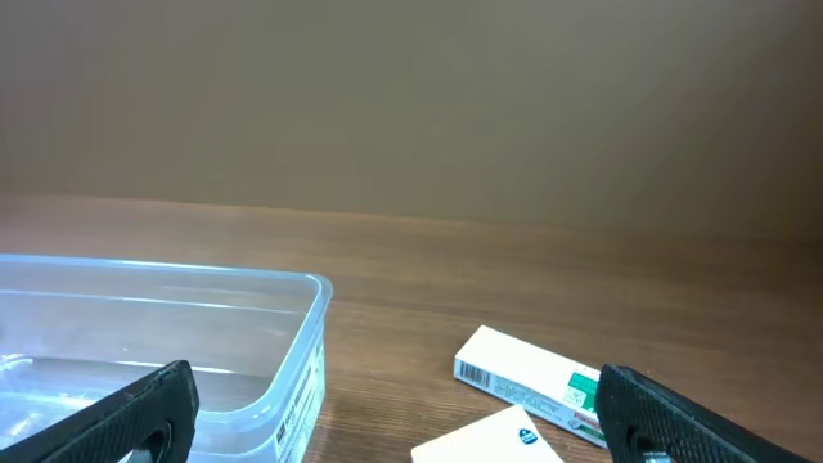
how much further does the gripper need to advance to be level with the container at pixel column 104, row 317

That'd be 20 cm.

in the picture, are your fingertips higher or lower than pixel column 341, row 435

The fingertips are higher in the picture.

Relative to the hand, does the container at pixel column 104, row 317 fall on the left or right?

Left, that's it.

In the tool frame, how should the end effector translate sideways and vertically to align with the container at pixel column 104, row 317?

The gripper should go 24 cm to the left and 13 cm down.

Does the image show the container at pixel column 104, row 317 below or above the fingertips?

The container at pixel column 104, row 317 appears above the fingertips in the image.

